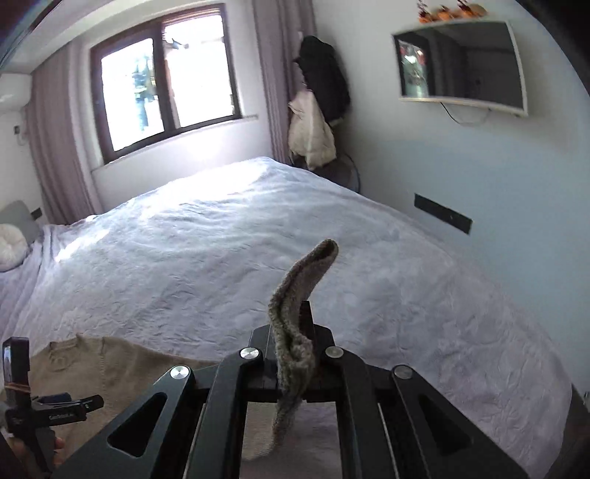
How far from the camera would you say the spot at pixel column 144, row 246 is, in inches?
Approximately 25.0 inches.

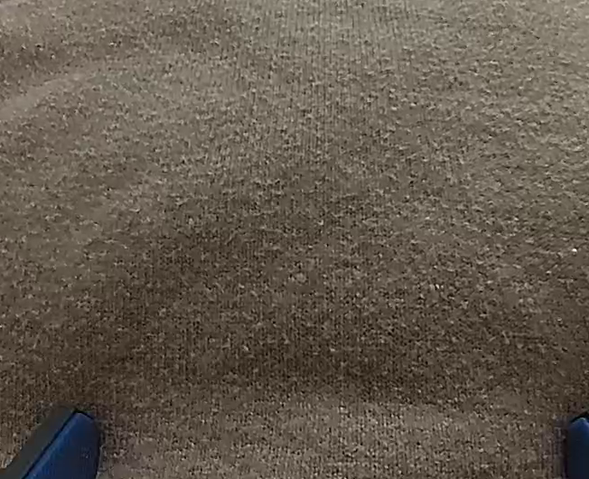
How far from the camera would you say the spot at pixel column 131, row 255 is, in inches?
Approximately 4.4 inches.

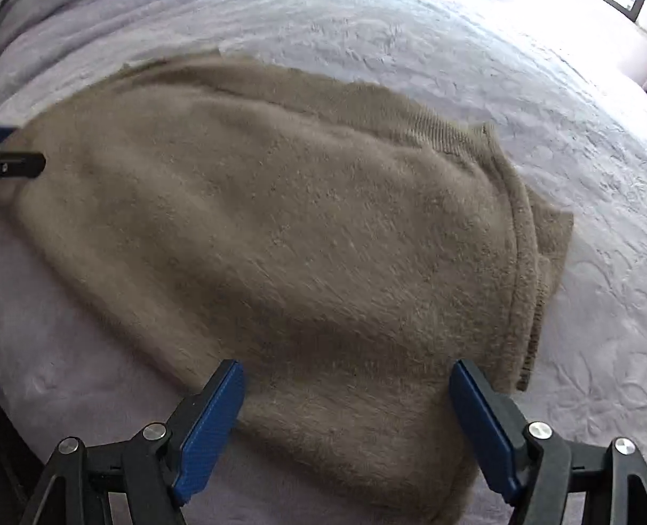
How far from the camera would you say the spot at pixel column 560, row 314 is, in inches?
Approximately 6.3 inches.

